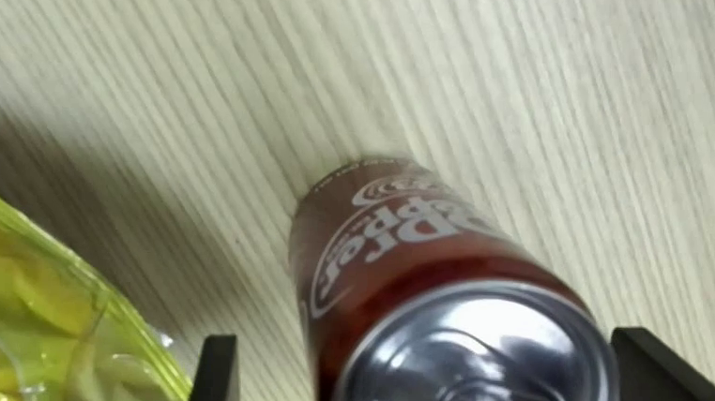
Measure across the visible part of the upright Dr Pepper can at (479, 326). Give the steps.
Actual size ≈ 5.2 cm
Opposite edges: (311, 358), (587, 307)
Size in pixels = √((587 - 311)² + (358 - 307)²) = 281 px
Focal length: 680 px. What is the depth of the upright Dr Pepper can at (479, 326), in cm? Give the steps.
Distance from the camera = focal length × actual size / size in pixels = 680 × 5.2 / 281 = 12.6 cm
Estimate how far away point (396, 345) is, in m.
0.123
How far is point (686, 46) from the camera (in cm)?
20.6
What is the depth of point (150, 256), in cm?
21.8
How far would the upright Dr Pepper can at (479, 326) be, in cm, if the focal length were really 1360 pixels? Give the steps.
Distance from the camera = focal length × actual size / size in pixels = 1360 × 5.2 / 281 = 25.2 cm
